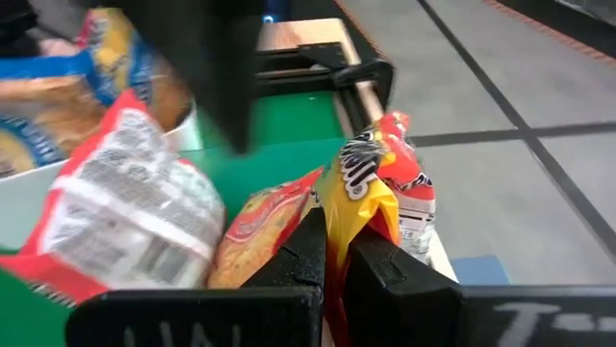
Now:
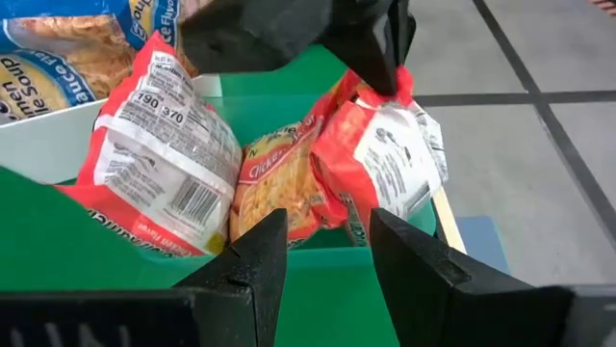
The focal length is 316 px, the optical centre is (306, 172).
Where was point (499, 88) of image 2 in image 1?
[487, 125]
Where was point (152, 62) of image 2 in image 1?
[121, 119]
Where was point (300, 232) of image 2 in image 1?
hidden
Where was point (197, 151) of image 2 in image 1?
[167, 208]
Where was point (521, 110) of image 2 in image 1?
[511, 146]
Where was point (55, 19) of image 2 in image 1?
[22, 81]
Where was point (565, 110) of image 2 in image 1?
[557, 144]
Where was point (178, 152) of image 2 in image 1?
[144, 211]
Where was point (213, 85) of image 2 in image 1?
[190, 138]
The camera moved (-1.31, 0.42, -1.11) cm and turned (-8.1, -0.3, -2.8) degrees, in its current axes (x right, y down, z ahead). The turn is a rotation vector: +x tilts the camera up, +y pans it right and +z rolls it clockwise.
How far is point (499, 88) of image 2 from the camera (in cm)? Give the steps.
Match in image 1: (487, 125)
Lens distortion: small
Without the rotation = (487, 125) rotated by (8.1, 0.3, 2.8) degrees = (498, 87)
Shift in x = 498 - 499 = -1 px, too small to triangulate
Depth: about 152.9 cm
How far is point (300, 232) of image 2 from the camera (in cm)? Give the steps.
Match in image 1: hidden, so can't triangulate
Depth: about 18.1 cm
